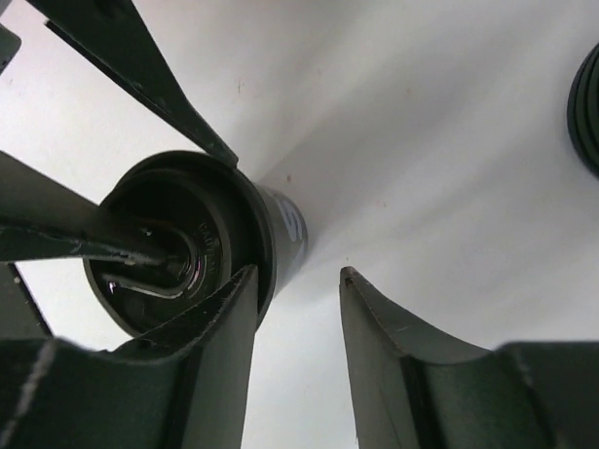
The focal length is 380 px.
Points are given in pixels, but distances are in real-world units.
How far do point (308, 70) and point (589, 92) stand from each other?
0.477ft

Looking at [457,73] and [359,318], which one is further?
[457,73]

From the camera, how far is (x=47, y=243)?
107 mm

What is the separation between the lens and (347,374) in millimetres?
237

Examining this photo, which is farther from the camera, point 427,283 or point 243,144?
point 243,144

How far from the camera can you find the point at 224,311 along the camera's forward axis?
0.097 m

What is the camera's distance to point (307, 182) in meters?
0.240

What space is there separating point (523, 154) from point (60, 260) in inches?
13.43

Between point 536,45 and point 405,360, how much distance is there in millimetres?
206

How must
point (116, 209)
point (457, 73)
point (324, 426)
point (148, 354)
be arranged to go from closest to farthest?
point (148, 354) → point (116, 209) → point (457, 73) → point (324, 426)

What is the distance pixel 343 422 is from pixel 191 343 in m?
0.199

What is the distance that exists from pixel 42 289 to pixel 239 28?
0.266 m

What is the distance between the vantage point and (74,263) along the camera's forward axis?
12.06 inches

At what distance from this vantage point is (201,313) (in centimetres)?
9.6

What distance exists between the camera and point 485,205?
20.7 cm

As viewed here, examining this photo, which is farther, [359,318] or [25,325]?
[25,325]

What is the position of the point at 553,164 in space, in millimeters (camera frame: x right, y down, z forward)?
(132, -31, 195)

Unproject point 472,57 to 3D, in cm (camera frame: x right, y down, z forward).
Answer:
(9.4, -9.0, 20.5)

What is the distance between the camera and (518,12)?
7.77 inches

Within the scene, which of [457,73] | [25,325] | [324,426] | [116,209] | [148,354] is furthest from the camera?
[25,325]

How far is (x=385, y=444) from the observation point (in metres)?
0.075

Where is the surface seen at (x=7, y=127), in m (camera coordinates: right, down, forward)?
(-0.249, -0.083, 0.323)

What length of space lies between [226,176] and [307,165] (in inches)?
3.87
